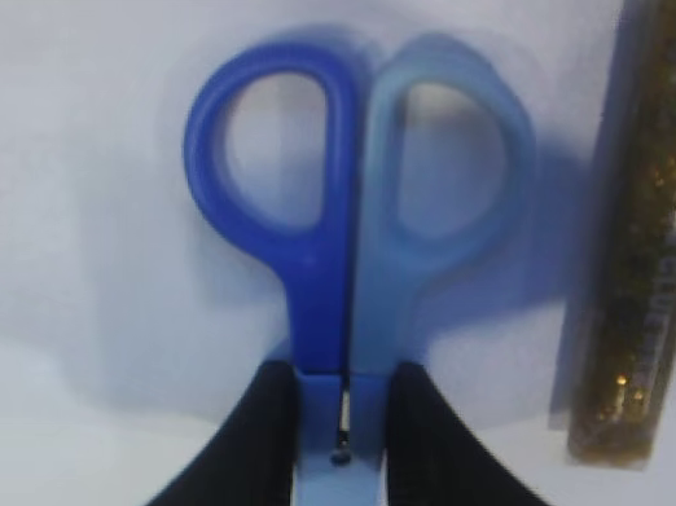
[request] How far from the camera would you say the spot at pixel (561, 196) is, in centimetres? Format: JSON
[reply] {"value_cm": 10.4}
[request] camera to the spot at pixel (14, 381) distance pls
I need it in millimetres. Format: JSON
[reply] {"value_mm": 120}
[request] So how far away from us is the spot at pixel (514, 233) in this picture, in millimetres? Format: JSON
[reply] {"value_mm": 106}
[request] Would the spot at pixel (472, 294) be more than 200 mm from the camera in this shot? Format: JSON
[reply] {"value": false}
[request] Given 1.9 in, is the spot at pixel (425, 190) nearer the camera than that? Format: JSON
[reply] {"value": false}
